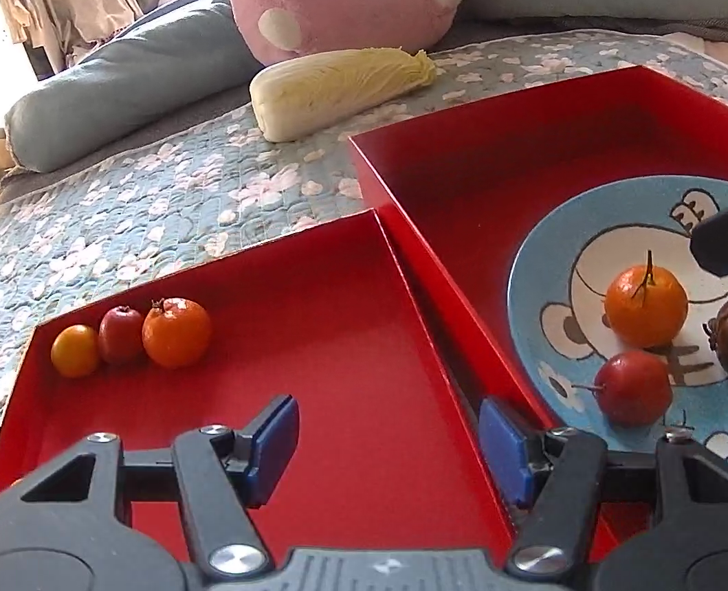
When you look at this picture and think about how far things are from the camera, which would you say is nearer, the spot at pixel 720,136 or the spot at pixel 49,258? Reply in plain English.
It looks like the spot at pixel 720,136 is nearer.
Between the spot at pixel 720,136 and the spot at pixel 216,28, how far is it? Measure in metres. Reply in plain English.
0.704 metres or so.
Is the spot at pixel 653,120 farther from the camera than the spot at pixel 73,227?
No
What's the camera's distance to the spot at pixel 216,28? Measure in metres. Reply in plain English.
It's 0.698 metres away.
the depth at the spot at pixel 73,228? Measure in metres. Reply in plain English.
Maybe 0.498 metres.
